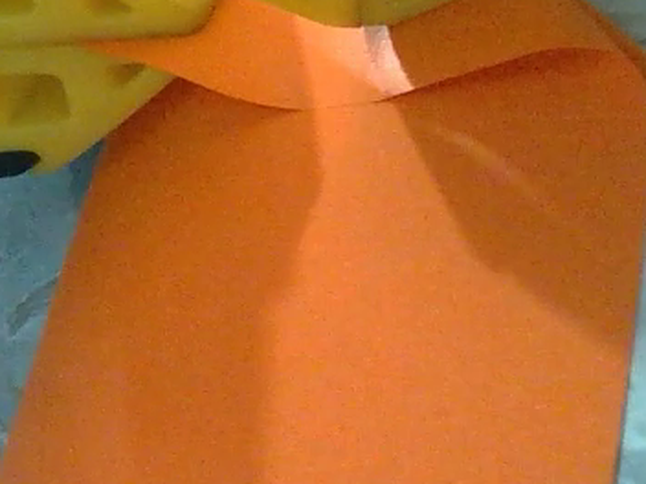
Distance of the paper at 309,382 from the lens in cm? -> 8.3
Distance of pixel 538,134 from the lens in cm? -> 7.0
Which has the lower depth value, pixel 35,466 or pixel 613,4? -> pixel 613,4
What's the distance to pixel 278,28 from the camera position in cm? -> 10.1
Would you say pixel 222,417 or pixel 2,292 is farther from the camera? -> pixel 2,292
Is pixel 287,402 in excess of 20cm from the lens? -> No.
